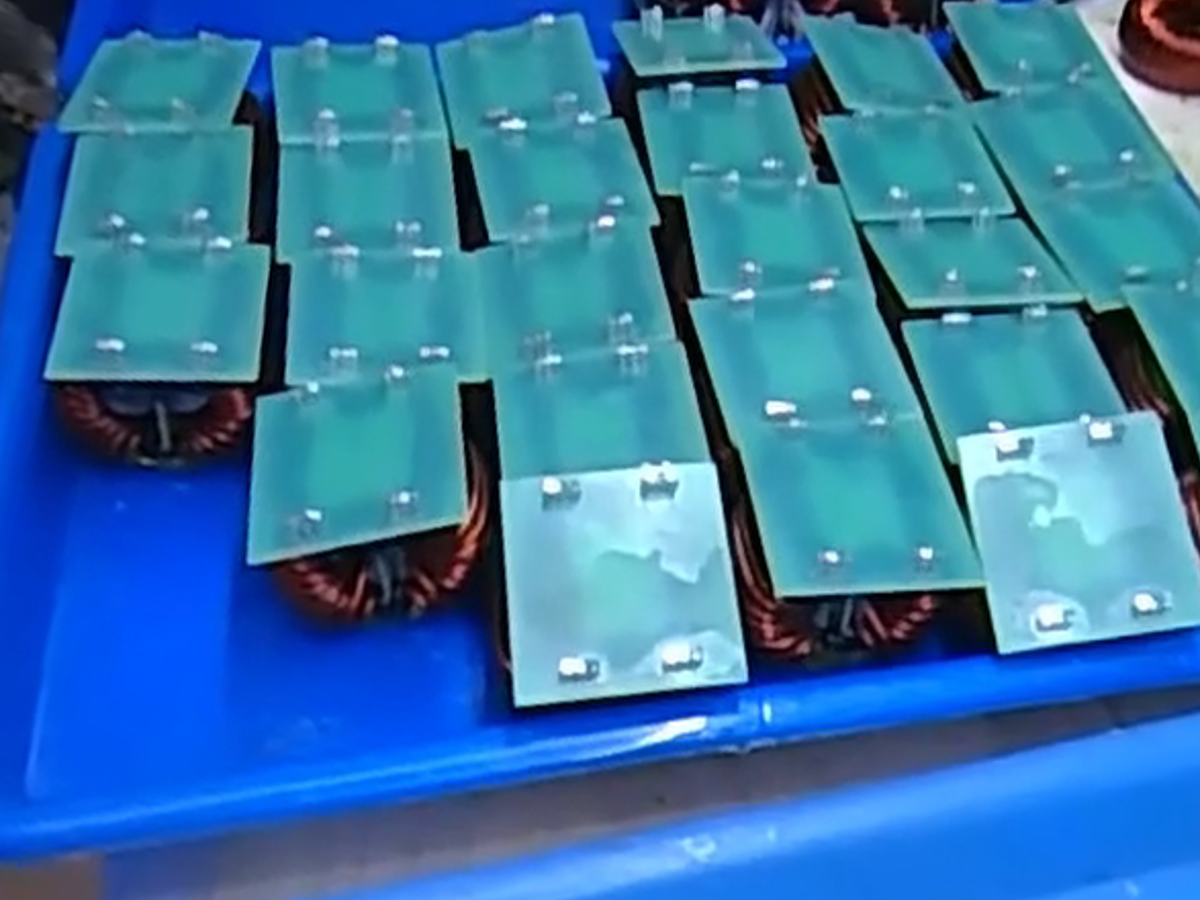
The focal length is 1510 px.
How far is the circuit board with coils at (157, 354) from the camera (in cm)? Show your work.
Edge pixels: (46, 355), (263, 354)
Real span ≈ 5.3 cm
Span in pixels = √((263 − 46)² + (355 − 354)²) = 217 px
Distance from the camera = focal length × real span ÷ span in pixels = 1510 × 5.3 ÷ 217 = 36.9 cm
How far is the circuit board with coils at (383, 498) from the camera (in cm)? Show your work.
Edge pixels: (382, 377), (380, 617)
Real span ≈ 5.4 cm
Span in pixels = √((382 − 380)² + (617 − 377)²) = 240 px
Distance from the camera = focal length × real span ÷ span in pixels = 1510 × 5.4 ÷ 240 = 34.0 cm
